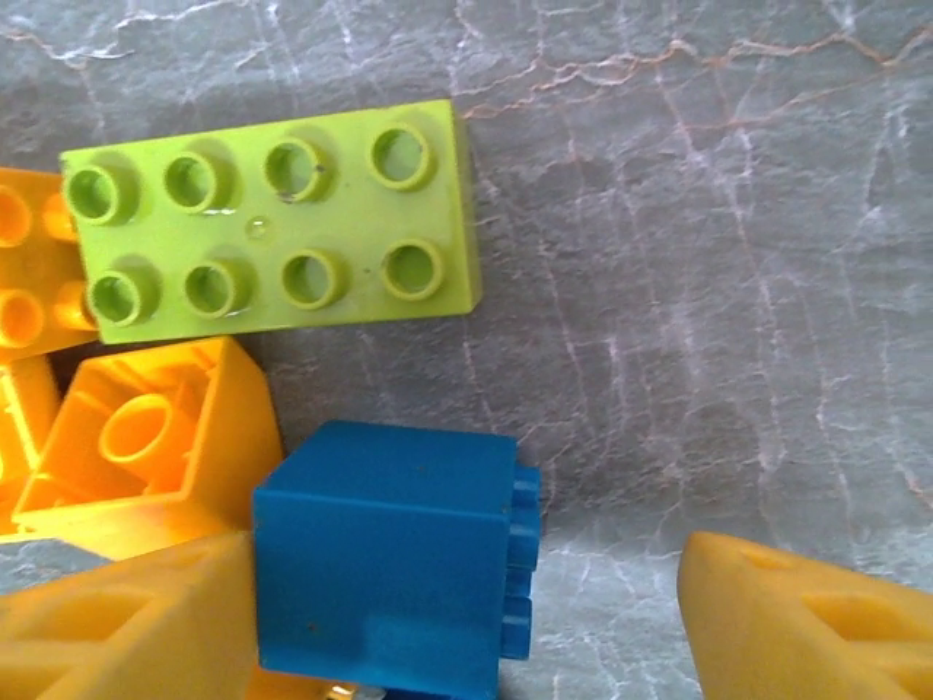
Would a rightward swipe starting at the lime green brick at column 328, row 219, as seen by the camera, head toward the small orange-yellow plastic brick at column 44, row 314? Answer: no
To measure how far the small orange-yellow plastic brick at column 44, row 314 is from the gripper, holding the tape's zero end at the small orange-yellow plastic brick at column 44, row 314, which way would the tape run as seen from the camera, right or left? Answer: right
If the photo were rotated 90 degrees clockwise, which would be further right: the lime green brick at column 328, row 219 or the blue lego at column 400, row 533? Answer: the lime green brick
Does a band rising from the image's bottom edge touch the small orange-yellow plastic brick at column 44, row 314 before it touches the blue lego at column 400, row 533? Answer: no
